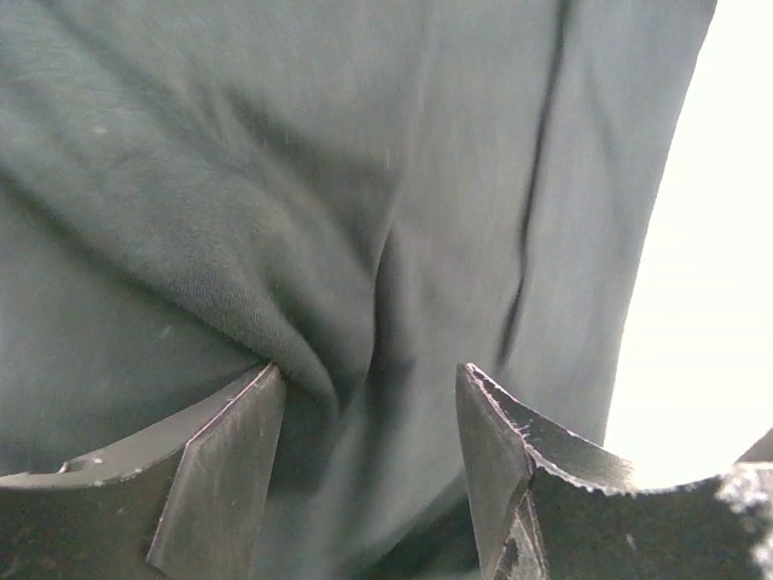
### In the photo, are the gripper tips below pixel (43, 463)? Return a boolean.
False

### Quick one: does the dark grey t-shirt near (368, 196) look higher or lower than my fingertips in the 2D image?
Higher

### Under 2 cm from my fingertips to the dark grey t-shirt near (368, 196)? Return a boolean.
False

